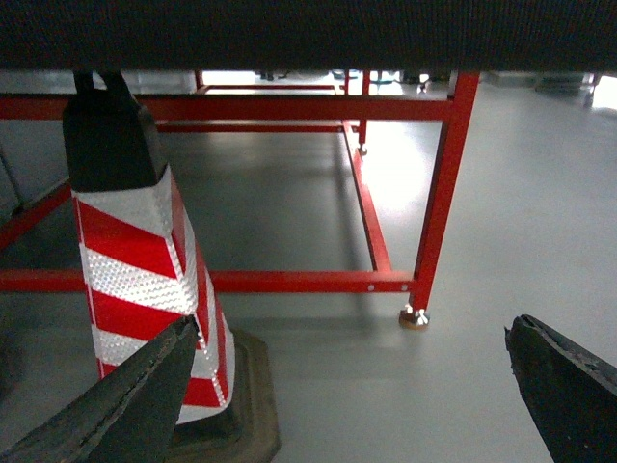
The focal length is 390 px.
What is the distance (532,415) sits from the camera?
0.09 meters

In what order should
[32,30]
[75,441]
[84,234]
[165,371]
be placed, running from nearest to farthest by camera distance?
[75,441]
[165,371]
[32,30]
[84,234]

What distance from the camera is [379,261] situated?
0.98m

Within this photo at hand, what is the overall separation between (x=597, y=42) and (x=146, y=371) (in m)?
0.17

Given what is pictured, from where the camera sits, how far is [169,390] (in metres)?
0.08

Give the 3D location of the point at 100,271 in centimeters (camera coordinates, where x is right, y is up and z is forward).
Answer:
(-28.6, -4.3, 51.7)

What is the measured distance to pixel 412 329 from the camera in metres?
0.97

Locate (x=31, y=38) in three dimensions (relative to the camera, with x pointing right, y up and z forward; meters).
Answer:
(-0.096, 0.068, 0.131)

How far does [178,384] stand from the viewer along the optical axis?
0.09 meters

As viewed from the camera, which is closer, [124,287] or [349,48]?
[349,48]

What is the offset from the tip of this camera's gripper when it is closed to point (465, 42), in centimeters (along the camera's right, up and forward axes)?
(4.3, 9.2, 3.4)

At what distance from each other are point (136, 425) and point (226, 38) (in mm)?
120

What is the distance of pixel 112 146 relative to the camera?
1.517 feet

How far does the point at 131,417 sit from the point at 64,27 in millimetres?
129

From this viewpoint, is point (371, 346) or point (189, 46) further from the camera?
point (371, 346)

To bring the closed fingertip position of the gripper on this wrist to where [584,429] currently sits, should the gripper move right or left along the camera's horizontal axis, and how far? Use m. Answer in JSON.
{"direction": "right", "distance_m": 0.044}

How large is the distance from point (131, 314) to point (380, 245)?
0.66m

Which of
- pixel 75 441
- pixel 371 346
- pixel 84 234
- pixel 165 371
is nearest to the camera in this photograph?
pixel 75 441

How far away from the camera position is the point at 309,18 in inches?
5.07

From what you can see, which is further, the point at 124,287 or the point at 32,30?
the point at 124,287

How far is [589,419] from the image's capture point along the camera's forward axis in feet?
0.25

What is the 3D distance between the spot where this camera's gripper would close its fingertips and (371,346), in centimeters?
87.0

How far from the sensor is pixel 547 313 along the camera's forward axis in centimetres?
102.9

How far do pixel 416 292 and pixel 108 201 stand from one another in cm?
69.8

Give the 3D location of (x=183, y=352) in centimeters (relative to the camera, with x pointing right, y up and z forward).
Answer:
(-3.1, -2.6, 9.0)

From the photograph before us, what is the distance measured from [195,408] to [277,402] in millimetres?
204

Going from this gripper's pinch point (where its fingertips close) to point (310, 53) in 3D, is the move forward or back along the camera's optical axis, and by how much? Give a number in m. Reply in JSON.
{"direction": "forward", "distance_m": 0.036}
